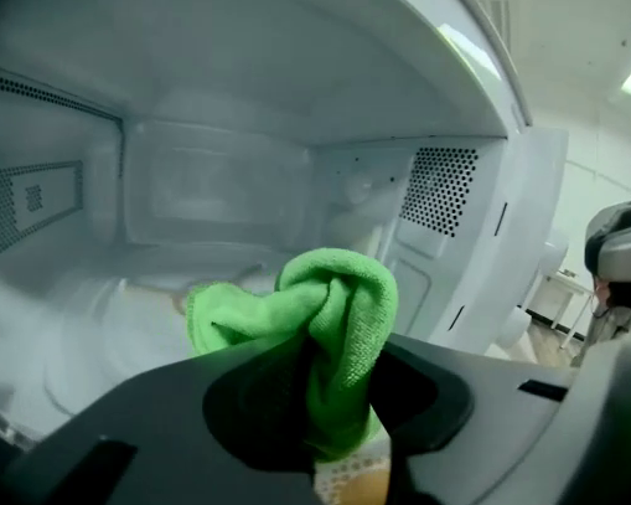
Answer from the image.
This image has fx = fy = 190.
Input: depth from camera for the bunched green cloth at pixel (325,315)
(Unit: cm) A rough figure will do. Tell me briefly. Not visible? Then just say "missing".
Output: Around 8 centimetres.
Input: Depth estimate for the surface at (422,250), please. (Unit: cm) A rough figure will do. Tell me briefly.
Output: The surface at (422,250) sits about 12 centimetres away.
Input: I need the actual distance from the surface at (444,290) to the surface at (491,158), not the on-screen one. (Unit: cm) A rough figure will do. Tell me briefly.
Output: My estimate is 9 centimetres.
